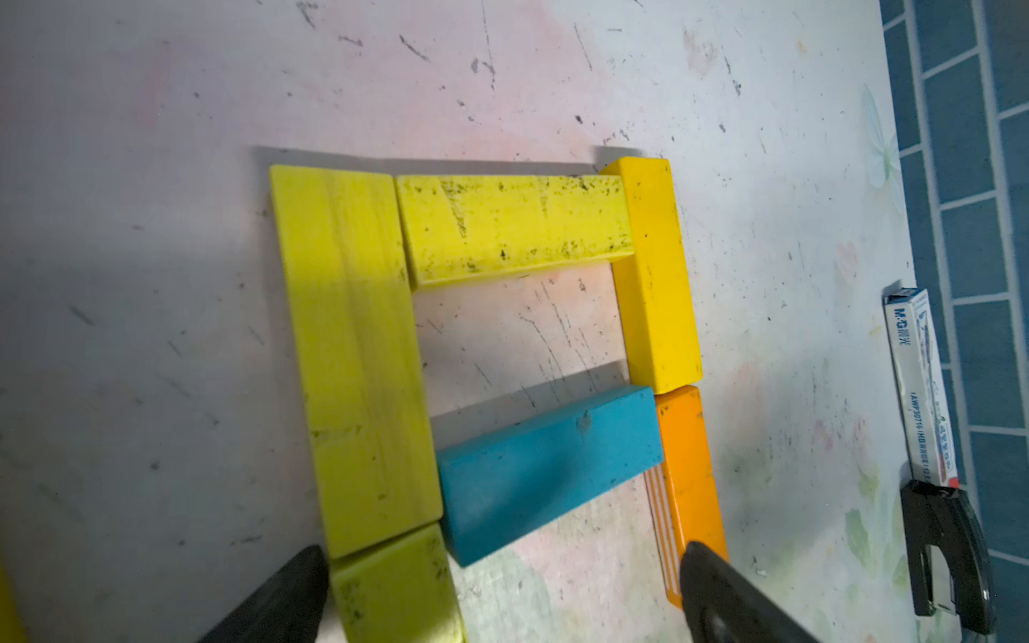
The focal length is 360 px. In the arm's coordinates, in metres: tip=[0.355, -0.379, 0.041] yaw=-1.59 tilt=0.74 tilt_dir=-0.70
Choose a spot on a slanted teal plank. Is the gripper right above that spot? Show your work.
Slanted teal plank: at (547, 468)
Going straight down, the gripper lands at: (483, 532)
Offset right in the image: about 0.023 m
Offset up in the image: about 0.014 m
Image right, in the arm's axes = (cos(yaw), sin(yaw)) = (cos(-1.59), sin(-1.59)) = (-0.019, -1.000)
Image up, in the arm's axes = (-sin(yaw), cos(yaw)) = (1.000, -0.019)
Move = offset right * image right + offset up * image up = 0.023 * (-0.019, -1.000) + 0.014 * (1.000, -0.019) = (0.014, -0.023) m
Target = tip + move = (0.355, -0.379) + (0.014, -0.023) = (0.369, -0.402) m
Length of the move = sqrt(0.014^2 + (-0.023)^2) = 0.027 m
Lined up (within 0.02 m)? 0.027 >= 0.02, so no
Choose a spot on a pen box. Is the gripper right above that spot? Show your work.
Pen box: at (918, 390)
Going straight down, the gripper lands at: (483, 532)
Offset right in the image: about 0.396 m
Offset up in the image: about 0.033 m
Image right, in the arm's axes = (cos(yaw), sin(yaw)) = (cos(-1.59), sin(-1.59)) = (-0.019, -1.000)
Image up, in the arm's axes = (-sin(yaw), cos(yaw)) = (1.000, -0.019)
Move = offset right * image right + offset up * image up = 0.396 * (-0.019, -1.000) + 0.033 * (1.000, -0.019) = (0.025, -0.397) m
Target = tip + move = (0.355, -0.379) + (0.025, -0.397) = (0.380, -0.776) m
Length of the move = sqrt(0.025^2 + (-0.397)^2) = 0.398 m
Lined up (within 0.02 m)? 0.398 >= 0.02, so no
